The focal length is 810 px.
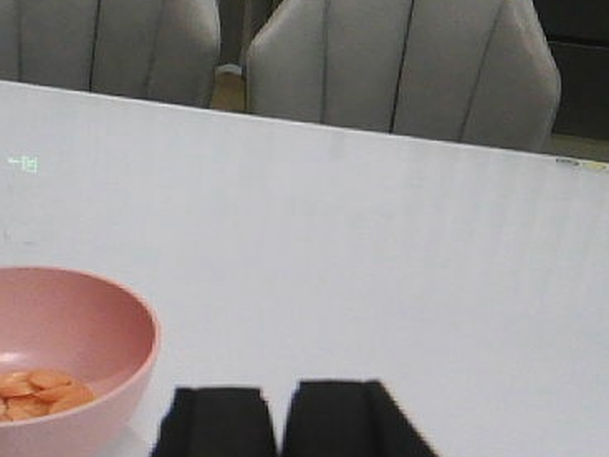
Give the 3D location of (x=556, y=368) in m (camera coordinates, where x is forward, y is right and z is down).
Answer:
(0.509, 0.153, 0.085)

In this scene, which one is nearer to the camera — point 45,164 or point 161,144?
point 45,164

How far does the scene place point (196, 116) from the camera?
900 millimetres

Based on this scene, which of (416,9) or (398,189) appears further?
(416,9)

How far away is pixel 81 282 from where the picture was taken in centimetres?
42.4

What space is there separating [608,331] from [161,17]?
3.254 ft

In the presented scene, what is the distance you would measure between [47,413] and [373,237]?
331mm

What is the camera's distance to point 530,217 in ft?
2.395

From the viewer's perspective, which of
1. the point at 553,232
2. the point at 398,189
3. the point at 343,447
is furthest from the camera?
the point at 398,189

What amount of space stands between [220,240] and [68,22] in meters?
0.921

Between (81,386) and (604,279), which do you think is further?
(604,279)

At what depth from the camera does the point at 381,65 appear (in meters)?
1.333

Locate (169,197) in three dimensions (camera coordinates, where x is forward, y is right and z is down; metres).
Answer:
(0.682, -0.114, -0.026)

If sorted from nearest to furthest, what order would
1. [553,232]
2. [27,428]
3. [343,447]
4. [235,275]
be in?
[343,447] < [27,428] < [235,275] < [553,232]

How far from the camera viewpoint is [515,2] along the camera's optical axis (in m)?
1.269

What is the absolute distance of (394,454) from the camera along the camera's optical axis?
3.85 inches

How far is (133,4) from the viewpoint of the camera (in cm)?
137.0

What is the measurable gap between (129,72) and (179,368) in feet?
3.343

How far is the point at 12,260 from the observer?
0.548 meters

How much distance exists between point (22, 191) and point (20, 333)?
26.2 cm

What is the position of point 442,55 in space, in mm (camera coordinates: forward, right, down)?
(1308, 219, -275)

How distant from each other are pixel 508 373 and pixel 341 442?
415mm

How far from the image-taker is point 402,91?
1340mm
